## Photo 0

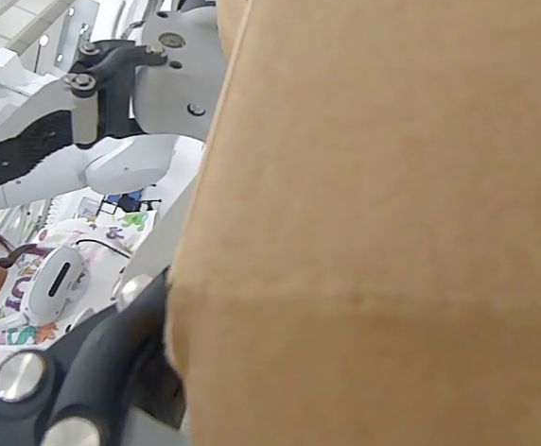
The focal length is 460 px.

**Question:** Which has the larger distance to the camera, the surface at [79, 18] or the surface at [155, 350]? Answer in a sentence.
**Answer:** The surface at [79, 18] is further.

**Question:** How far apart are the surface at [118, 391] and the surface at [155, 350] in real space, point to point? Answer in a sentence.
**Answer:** That's roughly 0.9 centimetres.

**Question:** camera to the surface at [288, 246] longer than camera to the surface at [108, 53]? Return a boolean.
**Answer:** false

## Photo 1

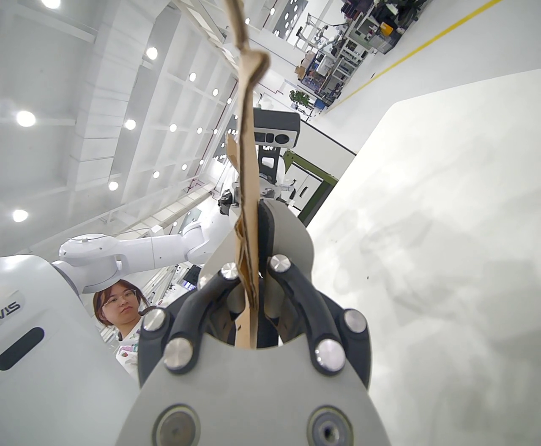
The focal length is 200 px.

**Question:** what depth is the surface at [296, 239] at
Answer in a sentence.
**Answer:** The camera is 10.2 centimetres from the surface at [296, 239].

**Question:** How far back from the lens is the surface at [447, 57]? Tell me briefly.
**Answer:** Close to 128.8 centimetres.

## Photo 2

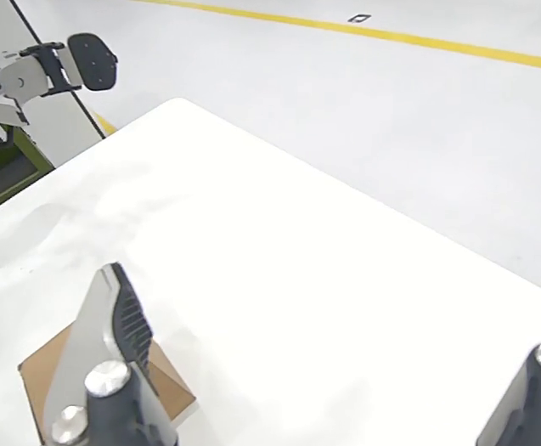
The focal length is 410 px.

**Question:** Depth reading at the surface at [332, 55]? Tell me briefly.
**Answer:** 202.2 centimetres from the camera.

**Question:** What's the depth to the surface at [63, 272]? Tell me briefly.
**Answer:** 54.2 centimetres from the camera.

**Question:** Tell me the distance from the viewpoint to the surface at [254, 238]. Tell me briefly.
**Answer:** 46.8 centimetres or so.

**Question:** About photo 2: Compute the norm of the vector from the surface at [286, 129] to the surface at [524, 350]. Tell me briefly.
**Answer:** Somewhere around 151.5 centimetres.

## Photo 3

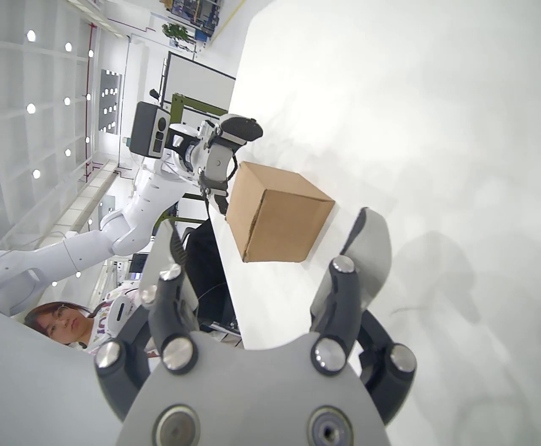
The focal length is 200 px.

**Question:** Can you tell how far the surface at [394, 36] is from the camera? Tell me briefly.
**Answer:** Roughly 15.7 centimetres.

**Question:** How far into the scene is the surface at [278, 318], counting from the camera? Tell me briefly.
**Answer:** 27.9 centimetres, roughly.

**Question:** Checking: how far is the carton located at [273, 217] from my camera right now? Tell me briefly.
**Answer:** Around 19.6 centimetres.

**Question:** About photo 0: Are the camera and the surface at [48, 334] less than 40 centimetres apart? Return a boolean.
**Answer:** false

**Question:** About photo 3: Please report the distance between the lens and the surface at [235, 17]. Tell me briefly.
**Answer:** Depth: 253.9 centimetres.

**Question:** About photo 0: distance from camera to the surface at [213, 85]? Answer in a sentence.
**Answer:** The depth is 18.4 centimetres.

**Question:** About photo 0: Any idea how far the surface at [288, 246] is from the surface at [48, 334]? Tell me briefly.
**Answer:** ~95.0 centimetres

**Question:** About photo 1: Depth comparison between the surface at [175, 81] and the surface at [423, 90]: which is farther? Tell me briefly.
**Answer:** The surface at [175, 81], by depth.

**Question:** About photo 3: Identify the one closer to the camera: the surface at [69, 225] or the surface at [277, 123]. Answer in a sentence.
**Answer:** The surface at [277, 123] is closest.

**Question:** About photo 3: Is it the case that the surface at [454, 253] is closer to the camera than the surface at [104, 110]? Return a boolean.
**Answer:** true

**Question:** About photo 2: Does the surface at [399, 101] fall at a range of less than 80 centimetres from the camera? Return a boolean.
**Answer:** false

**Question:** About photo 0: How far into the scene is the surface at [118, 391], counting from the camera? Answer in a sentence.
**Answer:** The camera is 6.9 centimetres from the surface at [118, 391].

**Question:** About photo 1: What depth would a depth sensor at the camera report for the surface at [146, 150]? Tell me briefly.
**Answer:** Somewhere near 466.3 centimetres.

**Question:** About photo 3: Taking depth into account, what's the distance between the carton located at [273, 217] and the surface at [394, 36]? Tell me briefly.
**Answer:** Roughly 18.6 centimetres.

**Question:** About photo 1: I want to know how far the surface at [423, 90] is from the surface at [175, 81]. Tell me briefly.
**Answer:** Estimated: 475.9 centimetres.

